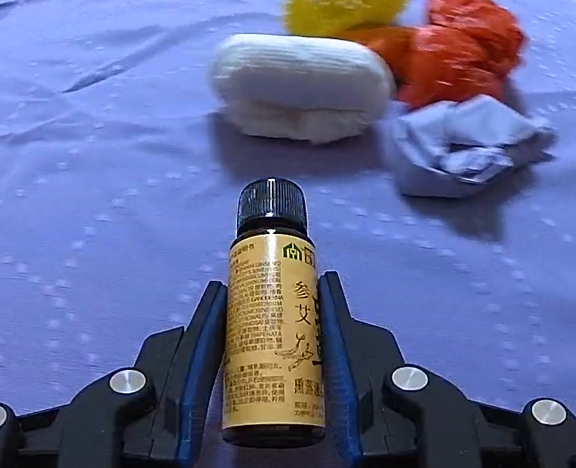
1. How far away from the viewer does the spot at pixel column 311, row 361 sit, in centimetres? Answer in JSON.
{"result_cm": 10.1}
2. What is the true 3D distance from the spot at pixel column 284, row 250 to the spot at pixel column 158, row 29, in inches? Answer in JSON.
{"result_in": 7.0}
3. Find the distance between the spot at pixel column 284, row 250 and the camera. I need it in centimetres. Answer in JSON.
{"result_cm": 11.3}
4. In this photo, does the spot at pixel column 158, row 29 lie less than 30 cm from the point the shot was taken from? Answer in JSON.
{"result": true}
